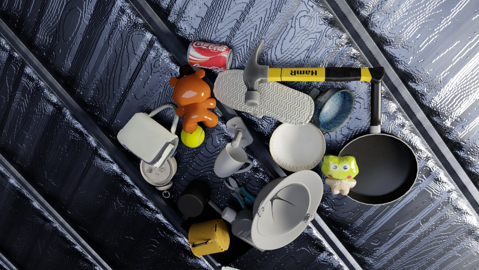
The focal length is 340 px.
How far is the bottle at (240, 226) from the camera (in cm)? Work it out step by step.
Edges: (232, 209), (260, 250)
Real size ≈ 15.1 cm
Apparent size = √((260 - 232)² + (250 - 209)²) = 50 px
Depth = focal length · real size / apparent size = 340 · 15.1 / 50 = 102.7 cm
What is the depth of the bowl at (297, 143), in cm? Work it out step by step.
Edges: (269, 146), (325, 146)
Real size ≈ 15.0 cm
Apparent size = 325 - 269 = 56 px
Depth = focal length · real size / apparent size = 340 · 15.0 / 56 = 91.1 cm
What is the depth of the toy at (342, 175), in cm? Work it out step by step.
Edges: (343, 155), (343, 195)
Real size ≈ 10.1 cm
Apparent size = 195 - 155 = 40 px
Depth = focal length · real size / apparent size = 340 · 10.1 / 40 = 85.8 cm
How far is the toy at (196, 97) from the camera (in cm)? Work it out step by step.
Edges: (195, 70), (213, 127)
Real size ≈ 15.7 cm
Apparent size = √((213 - 195)² + (127 - 70)²) = 60 px
Depth = focal length · real size / apparent size = 340 · 15.7 / 60 = 89.0 cm
